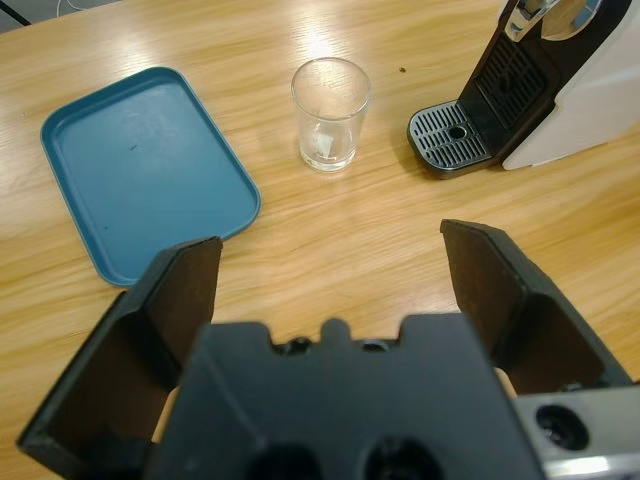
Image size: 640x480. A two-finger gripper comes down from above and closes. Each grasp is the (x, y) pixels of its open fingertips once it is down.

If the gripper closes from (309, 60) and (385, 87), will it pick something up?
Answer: No

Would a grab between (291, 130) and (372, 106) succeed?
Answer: Yes

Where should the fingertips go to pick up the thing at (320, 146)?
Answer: [[284, 107], [374, 115]]

